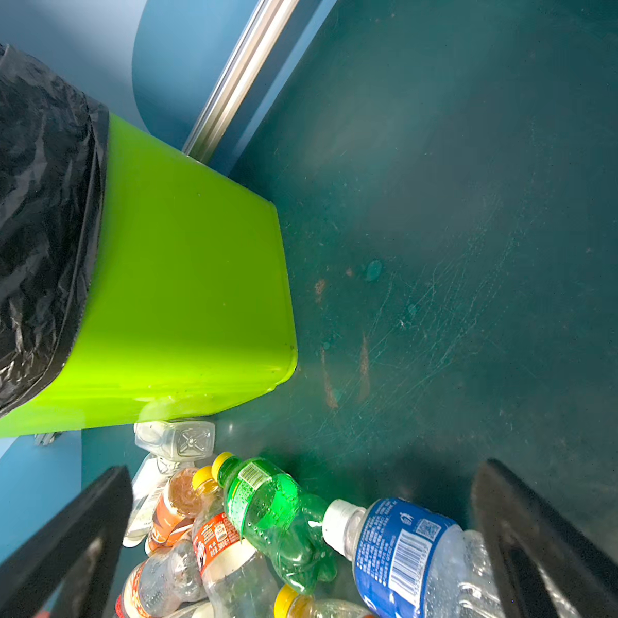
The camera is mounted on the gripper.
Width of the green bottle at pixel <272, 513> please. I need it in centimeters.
6.2

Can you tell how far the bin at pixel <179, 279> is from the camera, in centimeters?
31.5

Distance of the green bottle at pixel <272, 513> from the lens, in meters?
0.293

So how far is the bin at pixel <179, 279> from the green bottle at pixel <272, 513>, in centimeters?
20.6

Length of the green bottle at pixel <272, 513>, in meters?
0.152

